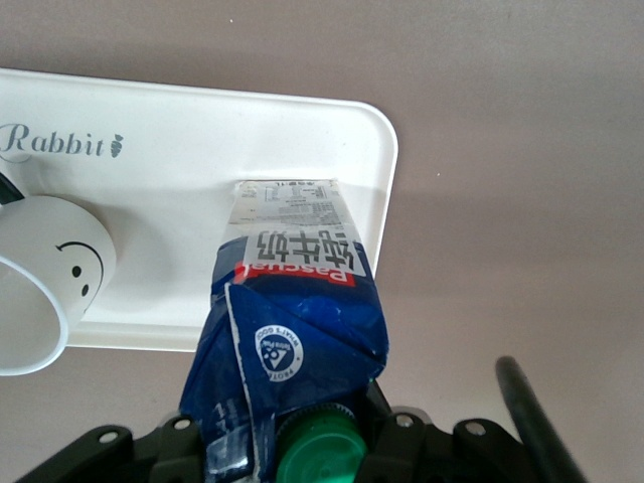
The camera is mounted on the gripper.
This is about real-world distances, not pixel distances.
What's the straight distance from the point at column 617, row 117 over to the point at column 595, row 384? 28.6 cm
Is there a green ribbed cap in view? yes
